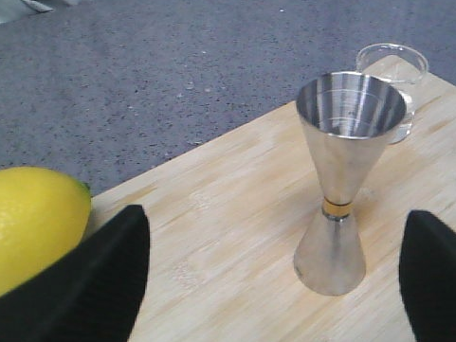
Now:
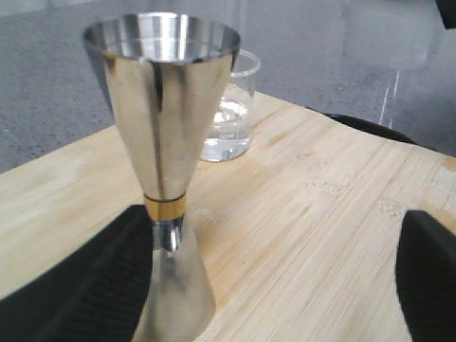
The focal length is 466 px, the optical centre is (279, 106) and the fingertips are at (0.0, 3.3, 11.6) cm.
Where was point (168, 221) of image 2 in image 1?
[338, 216]
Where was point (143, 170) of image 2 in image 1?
[326, 186]
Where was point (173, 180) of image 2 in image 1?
[345, 195]
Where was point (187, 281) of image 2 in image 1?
[347, 256]
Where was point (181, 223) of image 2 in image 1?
[347, 217]
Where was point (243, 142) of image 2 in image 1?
[405, 127]
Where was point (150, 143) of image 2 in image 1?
[332, 175]
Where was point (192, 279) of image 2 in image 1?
[351, 254]
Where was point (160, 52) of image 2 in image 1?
[344, 112]
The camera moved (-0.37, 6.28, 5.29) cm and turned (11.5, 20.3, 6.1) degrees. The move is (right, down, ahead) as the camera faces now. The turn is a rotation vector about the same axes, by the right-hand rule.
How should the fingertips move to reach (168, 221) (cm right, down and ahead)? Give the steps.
Same point in image 1: (338, 216)
Lens distortion: small
With the camera's turn undone = (338, 216) rotated by (-11.5, -20.3, -6.1) degrees = (187, 326)
Shift in y = 326 - 221 = 105 px
Pixels from centre = 326 - 106 = 220 px
Depth = (focal length * move down - pixels from centre * move ahead) / shift = (466 * 6.28 - 220 * 5.29) / 105 = (2926.48 - 1163.8) / 105 = 1762.68 / 105 = 16.8 cm
Right of the camera = (x - centre x) * depth / focal length = (168 - 279) * 16.8 / 466 = -4.0 cm
Down from the camera = (y - centre y) * depth / focal length = (221 - 106) * 16.8 / 466 = 4.1 cm
From the fingertips = (right, down, depth) - fingertips = (-4.0, 4.1, 16.8) - (0.0, 3.3, 11.6) = (-4.0, 0.8, 5.2) cm
If I closed now, would that point be between the fingertips? no
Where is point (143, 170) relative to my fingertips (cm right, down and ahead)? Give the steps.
Same point in image 1: (326, 186)
Lens distortion: small
With the camera's turn undone = (326, 186) rotated by (-11.5, -20.3, -6.1) degrees = (170, 295)
Shift in y = 295 - 170 = 125 px
Pixels from centre = 295 - 106 = 189 px
Depth = (focal length * move down - pixels from centre * move ahead) / shift = (466 * 6.28 - 189 * 5.29) / 125 = (2926.48 - 999.81) / 125 = 1926.67 / 125 = 15.4 cm
Right of the camera = (x - centre x) * depth / focal length = (143 - 279) * 15.4 / 466 = -4.5 cm
Down from the camera = (y - centre y) * depth / focal length = (170 - 106) * 15.4 / 466 = 2.1 cm
From the fingertips = (right, down, depth) - fingertips = (-4.5, 2.1, 15.4) - (0.0, 3.3, 11.6) = (-4.5, -1.2, 3.8) cm
If I closed now, would that point be between the fingertips? no
